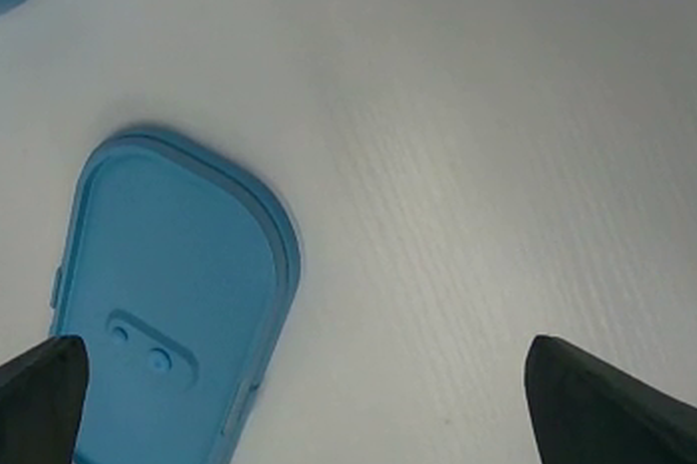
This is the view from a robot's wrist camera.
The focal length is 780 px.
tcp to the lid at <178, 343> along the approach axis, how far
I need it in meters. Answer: 0.099 meters.
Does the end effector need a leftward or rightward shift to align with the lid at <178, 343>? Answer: Left.
